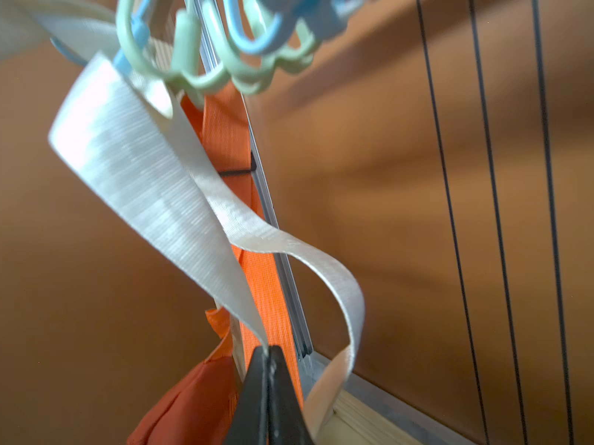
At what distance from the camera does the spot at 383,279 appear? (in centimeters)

Maybe 38.8 cm.

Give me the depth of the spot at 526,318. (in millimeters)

It's 282 mm away.

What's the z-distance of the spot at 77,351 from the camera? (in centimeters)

It's roughly 33.3 cm from the lens.

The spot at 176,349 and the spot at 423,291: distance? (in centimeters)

About 40.9 cm apart.

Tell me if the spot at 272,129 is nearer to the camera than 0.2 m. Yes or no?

No.

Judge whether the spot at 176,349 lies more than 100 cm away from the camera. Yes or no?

No.

